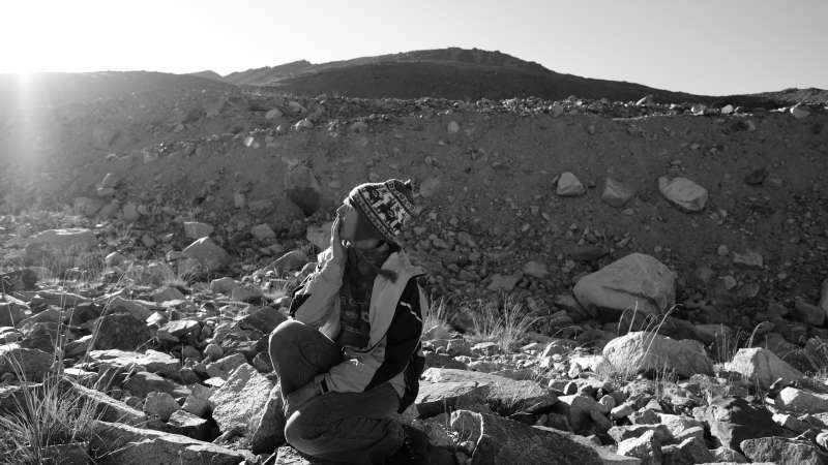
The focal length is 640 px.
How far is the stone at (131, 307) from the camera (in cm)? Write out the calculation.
Opposite edges: (105, 302), (152, 313)
True size ≈ 35.1 cm
Size in pixels = √((152 − 105)² + (313 − 302)²) = 48 px
Depth = focal length × true size ÷ size in pixels = 640 × 35.1 ÷ 48 = 468.0 cm
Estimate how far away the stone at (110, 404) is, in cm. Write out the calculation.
Opposite edges: (63, 380), (147, 420)
True size ≈ 41.3 cm
Size in pixels = √((147 − 63)² + (420 − 380)²) = 93 px
Depth = focal length × true size ÷ size in pixels = 640 × 41.3 ÷ 93 = 284.2 cm
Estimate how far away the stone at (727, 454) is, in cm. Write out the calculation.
Opposite edges: (712, 453), (744, 456)
True size ≈ 14.0 cm
Size in pixels = √((744 − 712)² + (456 − 453)²) = 32 px
Depth = focal length × true size ÷ size in pixels = 640 × 14.0 ÷ 32 = 280.0 cm
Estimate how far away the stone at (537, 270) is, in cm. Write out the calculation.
Opposite edges: (522, 267), (548, 273)
True size ≈ 30.3 cm
Size in pixels = √((548 − 522)² + (273 − 267)²) = 27 px
Depth = focal length × true size ÷ size in pixels = 640 × 30.3 ÷ 27 = 718.2 cm
